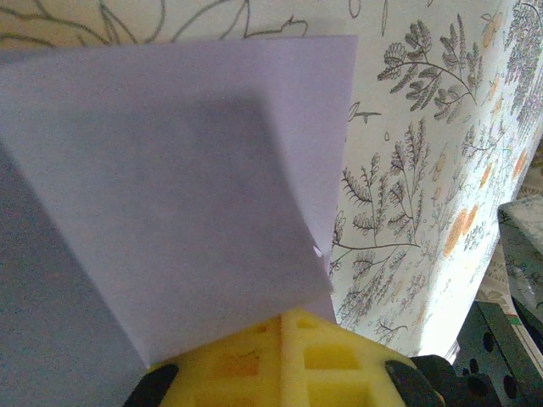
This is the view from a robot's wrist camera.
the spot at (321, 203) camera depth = 3.5 inches
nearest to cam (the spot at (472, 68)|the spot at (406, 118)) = the spot at (406, 118)
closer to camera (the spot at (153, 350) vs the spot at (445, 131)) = the spot at (153, 350)
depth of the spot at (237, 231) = 2.6 inches
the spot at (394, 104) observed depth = 4.1 inches
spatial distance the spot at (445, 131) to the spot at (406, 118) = 1.8 inches
